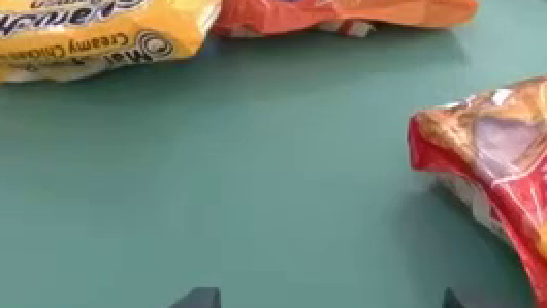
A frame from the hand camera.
- Is the point at [304, 160] nearer to the point the photo was taken from than the point at [488, 38]? (yes/no)
- yes
- Is the point at [337, 63] nearer to the point the photo was taken from than the point at [40, 201]? (yes/no)
- no
- Is the point at [269, 141] nearer to the point the photo was taken from than the point at [341, 216]? (yes/no)
- no
- What's the range from the camera to the point at [221, 261]? Use cm.
- roughly 22.9 centimeters
- What's the distance between the point at [221, 261] and the point at [40, 201]? Use cm.
- roughly 8.1 centimeters
